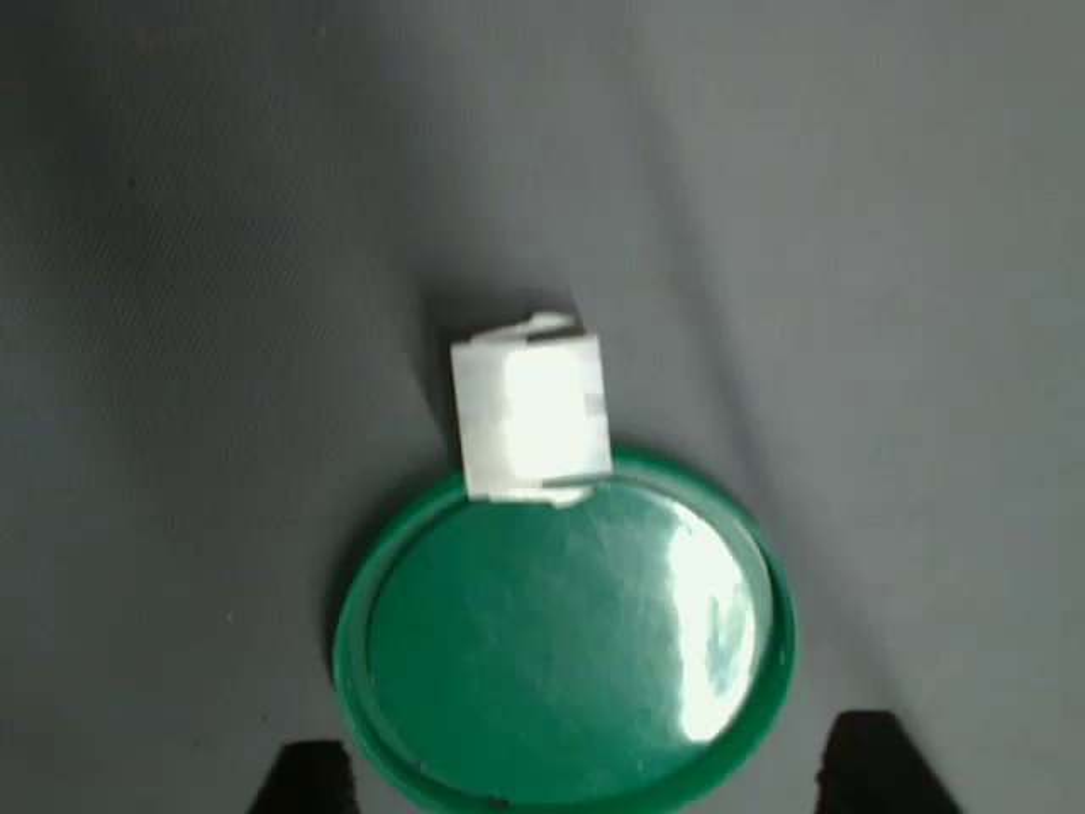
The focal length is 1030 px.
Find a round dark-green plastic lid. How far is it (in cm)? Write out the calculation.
Position in the image: (585, 657)
Opposite edges: (336, 631), (795, 631)
Span in the image = 795 - 336 = 459 px
Real span: about 8.8 cm
Depth = focal length * real span / span in the image = 1030 * 8.8 / 459 = 19.7 cm
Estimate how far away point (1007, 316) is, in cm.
19.3
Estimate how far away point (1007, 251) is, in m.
0.188
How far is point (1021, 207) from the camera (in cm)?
18.5
